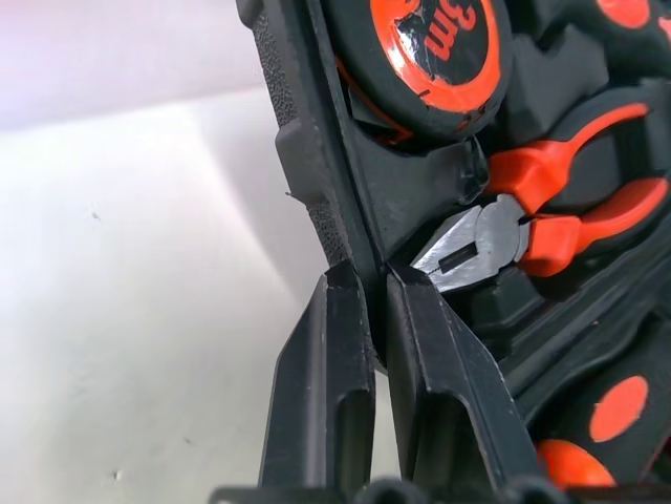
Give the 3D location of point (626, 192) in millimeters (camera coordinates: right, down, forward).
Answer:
(105, -21, 145)

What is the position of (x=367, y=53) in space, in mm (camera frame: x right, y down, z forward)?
(7, -41, 85)

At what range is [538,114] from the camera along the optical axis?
120 millimetres

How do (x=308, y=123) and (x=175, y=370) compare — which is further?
(x=175, y=370)

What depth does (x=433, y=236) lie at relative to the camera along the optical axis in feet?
0.342

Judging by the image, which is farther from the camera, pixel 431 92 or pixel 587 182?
pixel 587 182

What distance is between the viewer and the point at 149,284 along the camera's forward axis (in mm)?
156

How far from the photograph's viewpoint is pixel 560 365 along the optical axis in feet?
0.380

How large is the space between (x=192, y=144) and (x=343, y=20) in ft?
0.366

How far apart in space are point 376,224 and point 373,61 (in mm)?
34

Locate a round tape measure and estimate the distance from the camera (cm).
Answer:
(440, 43), 9.3 cm

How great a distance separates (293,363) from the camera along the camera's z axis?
6.5cm

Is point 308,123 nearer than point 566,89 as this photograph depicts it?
Yes

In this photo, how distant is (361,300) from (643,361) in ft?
0.339

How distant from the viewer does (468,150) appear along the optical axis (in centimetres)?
11.4

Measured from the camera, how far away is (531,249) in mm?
118

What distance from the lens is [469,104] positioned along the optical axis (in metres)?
0.097
